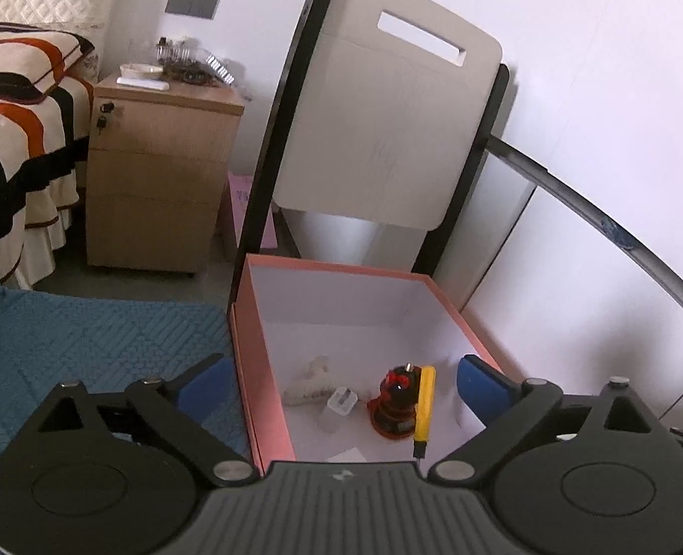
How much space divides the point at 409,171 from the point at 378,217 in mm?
82

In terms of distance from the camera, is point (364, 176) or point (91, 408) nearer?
point (91, 408)

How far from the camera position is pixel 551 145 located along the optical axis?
1.519 ft

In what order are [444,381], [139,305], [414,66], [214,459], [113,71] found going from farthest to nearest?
[113,71] > [444,381] > [139,305] > [414,66] > [214,459]

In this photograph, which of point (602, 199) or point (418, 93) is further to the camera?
point (418, 93)

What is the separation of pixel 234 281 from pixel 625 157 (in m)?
0.569

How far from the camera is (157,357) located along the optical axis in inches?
16.81

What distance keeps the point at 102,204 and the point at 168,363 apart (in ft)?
2.326

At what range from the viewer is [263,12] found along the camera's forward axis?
1056 millimetres

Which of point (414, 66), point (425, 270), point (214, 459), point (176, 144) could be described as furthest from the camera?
point (176, 144)

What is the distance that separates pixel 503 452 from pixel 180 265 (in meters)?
1.179

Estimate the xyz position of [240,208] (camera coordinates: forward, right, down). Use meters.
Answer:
(1.288, -0.360, -0.246)

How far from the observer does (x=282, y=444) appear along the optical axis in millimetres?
290

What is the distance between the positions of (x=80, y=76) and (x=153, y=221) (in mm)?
547

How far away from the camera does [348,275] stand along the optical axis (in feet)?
1.805

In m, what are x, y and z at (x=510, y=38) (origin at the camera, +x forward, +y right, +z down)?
(0.509, 0.296, -0.415)

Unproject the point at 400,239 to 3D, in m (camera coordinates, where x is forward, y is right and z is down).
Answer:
(0.792, 0.126, -0.081)

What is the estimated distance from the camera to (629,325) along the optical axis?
0.358 meters

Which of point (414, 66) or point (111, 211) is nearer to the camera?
point (414, 66)

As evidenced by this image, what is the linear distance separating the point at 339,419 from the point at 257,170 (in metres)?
0.324

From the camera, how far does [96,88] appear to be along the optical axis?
2.240ft

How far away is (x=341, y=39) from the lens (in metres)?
0.387

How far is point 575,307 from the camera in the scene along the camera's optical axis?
42.8 cm
